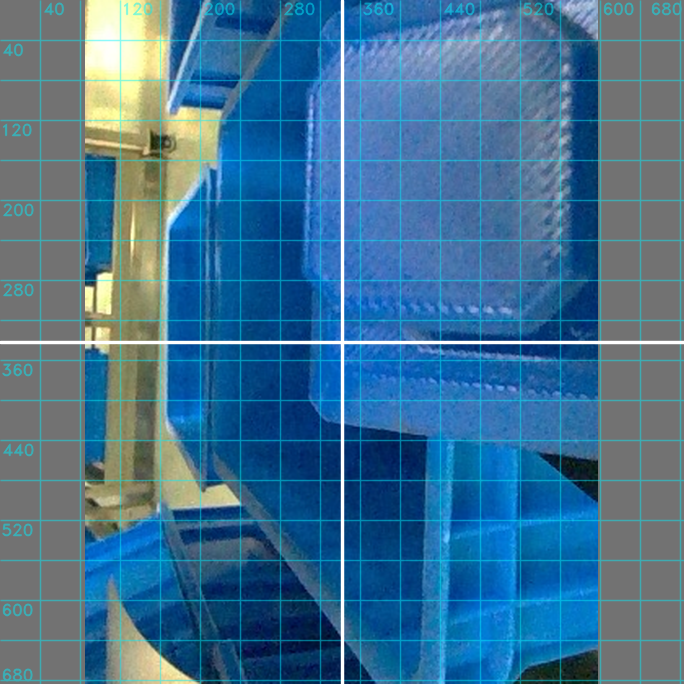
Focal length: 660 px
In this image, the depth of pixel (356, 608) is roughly 27.8 cm.
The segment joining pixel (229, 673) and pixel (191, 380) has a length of 56.1 cm.
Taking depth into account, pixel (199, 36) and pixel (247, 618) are 62.0 cm apart.
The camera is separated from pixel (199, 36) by 73.2 cm.
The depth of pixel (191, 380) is 103.2 cm.
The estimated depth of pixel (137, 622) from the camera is 67.6 cm.
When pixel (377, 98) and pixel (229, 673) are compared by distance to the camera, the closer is pixel (377, 98).
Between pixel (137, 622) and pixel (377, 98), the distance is 71.1 cm.
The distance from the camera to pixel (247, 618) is 65.4 cm.
